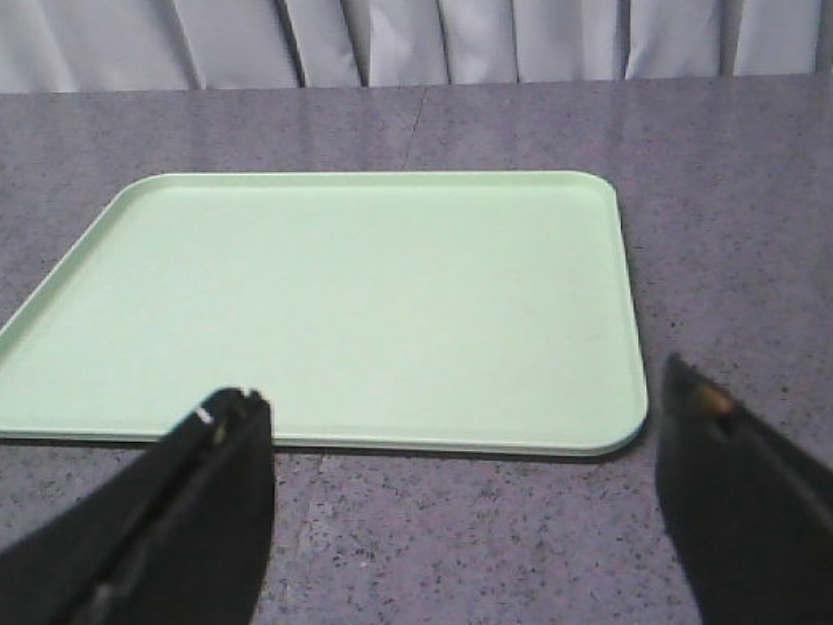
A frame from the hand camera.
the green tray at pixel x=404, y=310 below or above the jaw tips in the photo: above
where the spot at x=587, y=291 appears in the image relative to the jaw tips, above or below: above
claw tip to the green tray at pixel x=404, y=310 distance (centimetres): 36.5
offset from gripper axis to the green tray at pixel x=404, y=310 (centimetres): 2.9 left; 14.7 down
